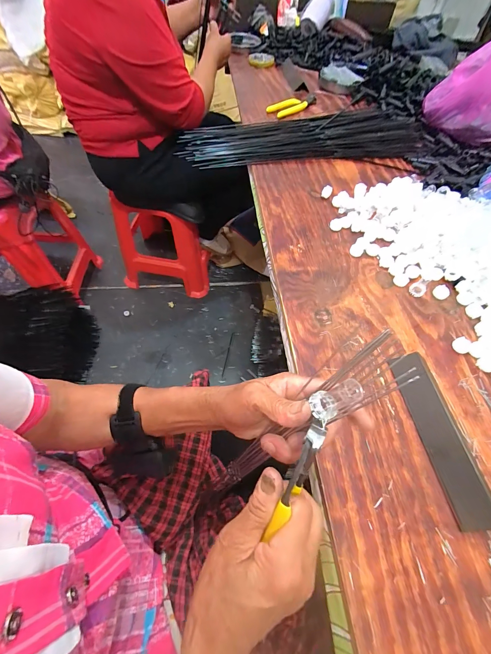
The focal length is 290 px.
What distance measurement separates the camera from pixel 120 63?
1.997 feet

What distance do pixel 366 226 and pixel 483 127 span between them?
43.0 cm

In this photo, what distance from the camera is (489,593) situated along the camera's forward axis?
27.5 centimetres

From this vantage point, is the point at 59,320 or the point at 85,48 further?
the point at 59,320

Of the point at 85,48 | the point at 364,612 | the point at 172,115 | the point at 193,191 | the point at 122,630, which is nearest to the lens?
the point at 364,612

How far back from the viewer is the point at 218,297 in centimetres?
136.3

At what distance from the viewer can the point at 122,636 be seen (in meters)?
0.311

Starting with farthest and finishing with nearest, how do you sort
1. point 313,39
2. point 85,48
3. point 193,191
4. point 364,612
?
point 313,39
point 193,191
point 85,48
point 364,612

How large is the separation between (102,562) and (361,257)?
0.546 m

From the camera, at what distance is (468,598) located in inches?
10.76

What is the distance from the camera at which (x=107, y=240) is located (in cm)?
150.8

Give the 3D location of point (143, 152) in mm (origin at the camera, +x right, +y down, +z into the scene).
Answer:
(-298, -512, 843)

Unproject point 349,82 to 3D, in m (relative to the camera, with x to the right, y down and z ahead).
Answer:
(0.316, -0.741, 0.873)

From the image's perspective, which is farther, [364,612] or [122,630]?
[122,630]

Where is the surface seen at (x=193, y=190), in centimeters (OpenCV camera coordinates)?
(-16.4, -43.0, 90.7)

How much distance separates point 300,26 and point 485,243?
1.104 metres

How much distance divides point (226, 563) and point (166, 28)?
0.911 metres

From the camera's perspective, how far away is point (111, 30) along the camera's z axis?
561 mm

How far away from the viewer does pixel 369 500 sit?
31.0 cm

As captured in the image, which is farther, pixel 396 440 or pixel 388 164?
pixel 388 164

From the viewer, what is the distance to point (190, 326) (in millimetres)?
1272

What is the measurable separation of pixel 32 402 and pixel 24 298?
0.967m

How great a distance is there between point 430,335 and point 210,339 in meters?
0.928
